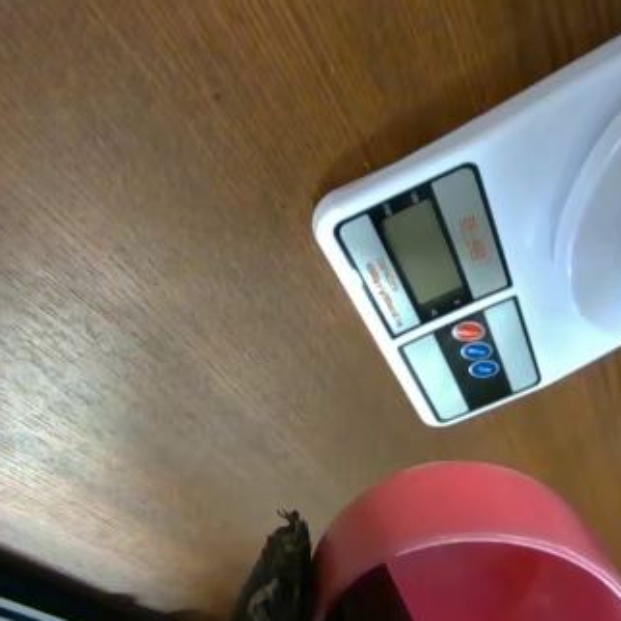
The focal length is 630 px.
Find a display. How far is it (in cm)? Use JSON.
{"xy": [413, 226], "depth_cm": 23.5}
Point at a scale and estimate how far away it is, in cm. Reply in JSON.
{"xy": [473, 240], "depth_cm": 24.5}
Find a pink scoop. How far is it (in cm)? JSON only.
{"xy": [529, 616], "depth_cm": 10.3}
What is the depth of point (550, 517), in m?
0.085
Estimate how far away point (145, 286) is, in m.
0.238
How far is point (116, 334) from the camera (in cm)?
24.9
